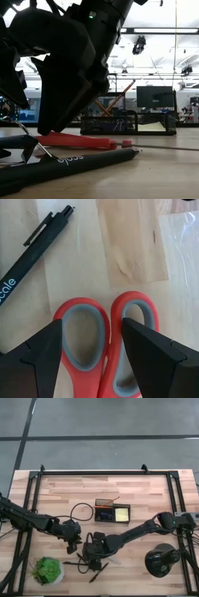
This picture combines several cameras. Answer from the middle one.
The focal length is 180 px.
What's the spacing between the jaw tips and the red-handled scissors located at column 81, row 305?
Distance from the claw tips to the red-handled scissors located at column 81, row 305 is estimated at 0.016 m.
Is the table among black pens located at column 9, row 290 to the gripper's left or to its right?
In the photo, the table among black pens located at column 9, row 290 is found to the left of the gripper.
